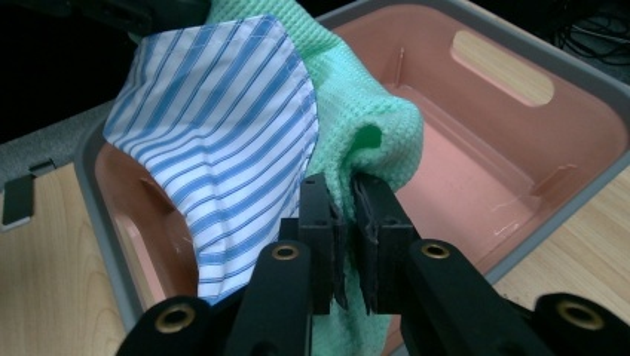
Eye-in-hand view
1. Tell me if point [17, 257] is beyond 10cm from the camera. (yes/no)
Yes.
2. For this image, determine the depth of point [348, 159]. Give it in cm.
The depth is 10cm.
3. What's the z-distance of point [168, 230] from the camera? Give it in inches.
Close to 9in.
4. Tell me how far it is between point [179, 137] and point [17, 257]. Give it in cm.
22cm or so.
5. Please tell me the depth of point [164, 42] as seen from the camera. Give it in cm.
Around 11cm.
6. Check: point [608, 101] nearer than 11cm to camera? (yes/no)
No.
